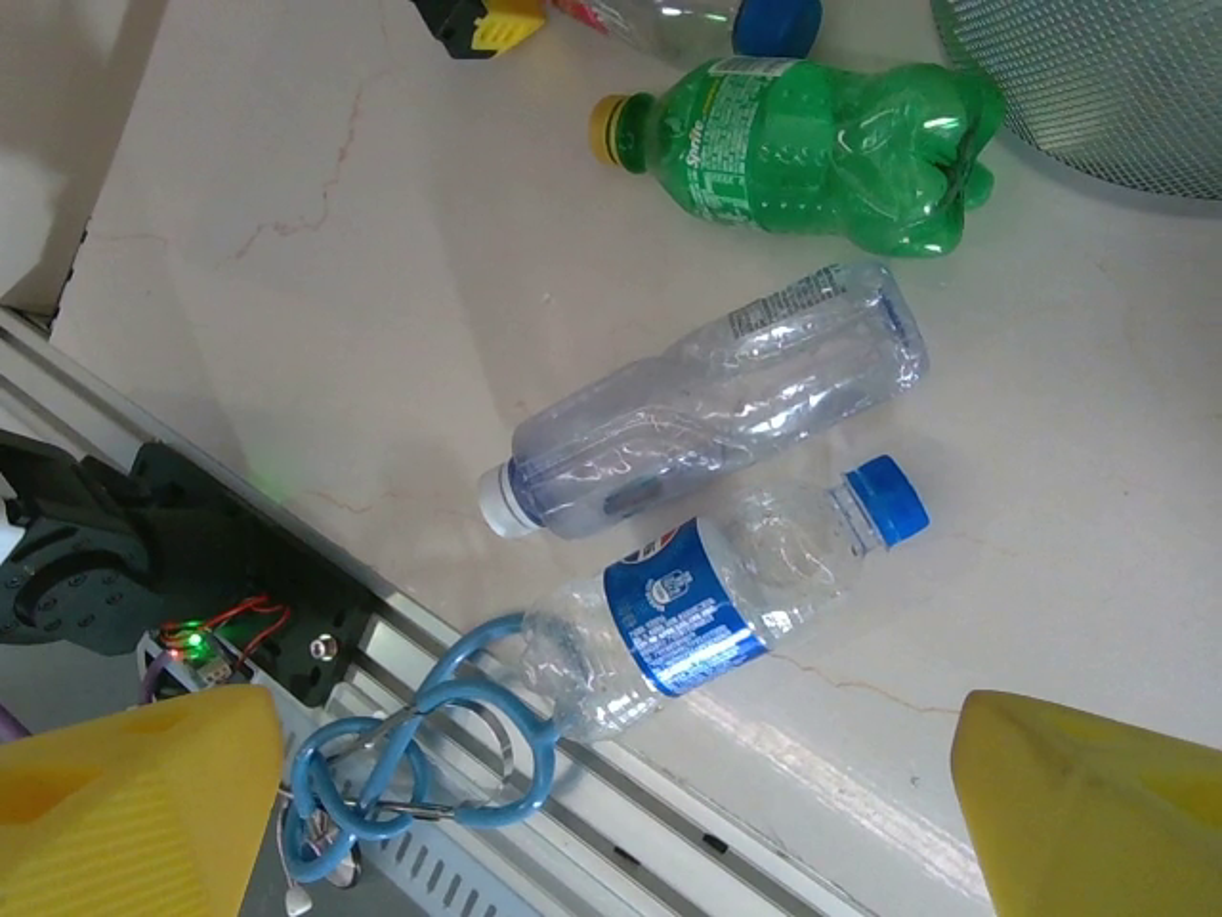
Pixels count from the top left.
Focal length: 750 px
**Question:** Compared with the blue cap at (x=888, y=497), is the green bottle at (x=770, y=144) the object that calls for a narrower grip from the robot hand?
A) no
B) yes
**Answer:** A) no

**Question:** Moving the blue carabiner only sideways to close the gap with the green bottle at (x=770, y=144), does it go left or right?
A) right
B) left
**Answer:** A) right

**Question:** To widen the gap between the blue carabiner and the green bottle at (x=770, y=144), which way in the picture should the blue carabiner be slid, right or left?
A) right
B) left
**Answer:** B) left

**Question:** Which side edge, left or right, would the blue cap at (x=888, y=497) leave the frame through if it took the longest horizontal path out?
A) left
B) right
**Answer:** A) left

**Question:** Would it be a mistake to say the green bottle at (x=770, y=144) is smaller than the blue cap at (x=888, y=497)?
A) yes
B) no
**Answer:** A) yes

